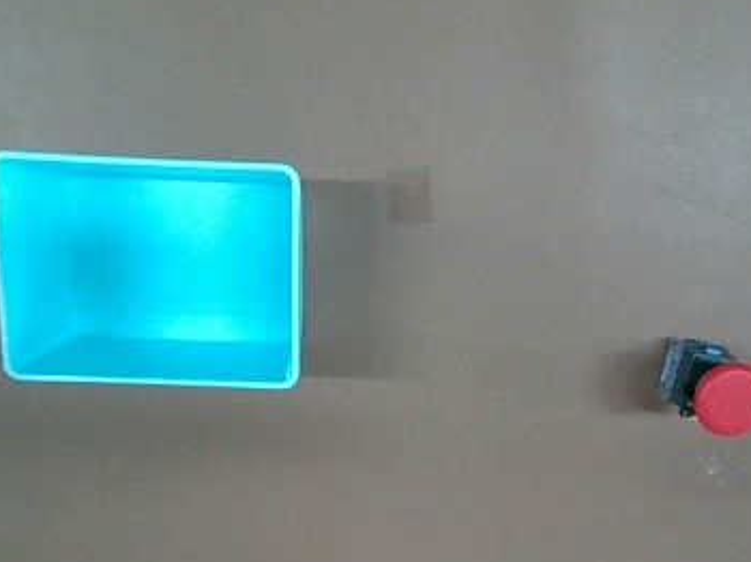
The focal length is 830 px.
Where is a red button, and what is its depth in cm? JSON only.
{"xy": [730, 393], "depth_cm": 41.7}
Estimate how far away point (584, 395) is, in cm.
49.3
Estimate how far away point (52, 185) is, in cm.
42.8
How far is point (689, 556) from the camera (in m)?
0.523
